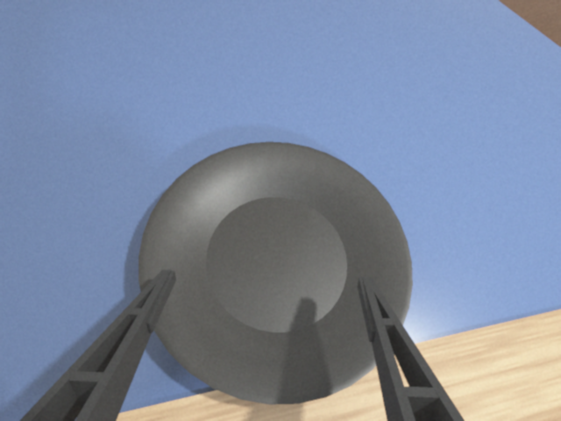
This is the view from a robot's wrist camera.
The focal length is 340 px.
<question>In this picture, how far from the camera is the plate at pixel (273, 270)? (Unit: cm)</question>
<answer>18.8</answer>
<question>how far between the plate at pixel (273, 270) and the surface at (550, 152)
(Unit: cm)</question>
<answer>24.1</answer>
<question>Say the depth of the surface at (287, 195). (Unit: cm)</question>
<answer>21.1</answer>
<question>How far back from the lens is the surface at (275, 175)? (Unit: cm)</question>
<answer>21.0</answer>
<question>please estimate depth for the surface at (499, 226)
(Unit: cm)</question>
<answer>22.5</answer>
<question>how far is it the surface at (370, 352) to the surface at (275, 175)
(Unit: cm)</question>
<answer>11.1</answer>
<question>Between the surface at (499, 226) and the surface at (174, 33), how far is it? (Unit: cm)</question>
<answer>28.7</answer>
